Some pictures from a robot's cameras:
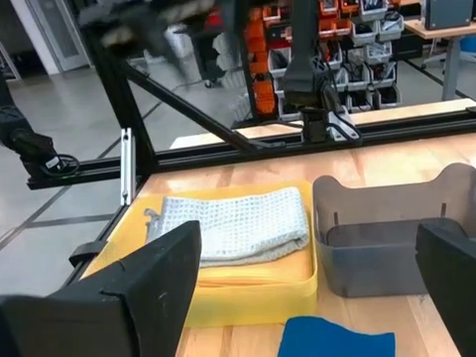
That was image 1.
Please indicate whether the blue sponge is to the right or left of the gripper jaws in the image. right
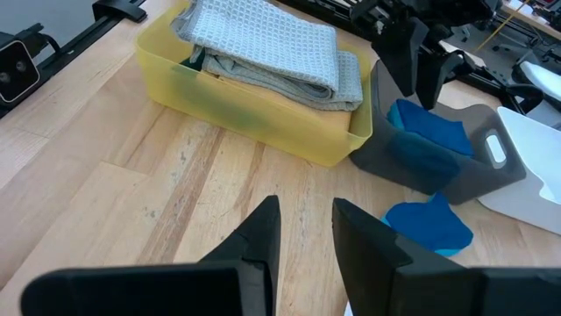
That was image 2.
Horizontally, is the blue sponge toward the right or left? right
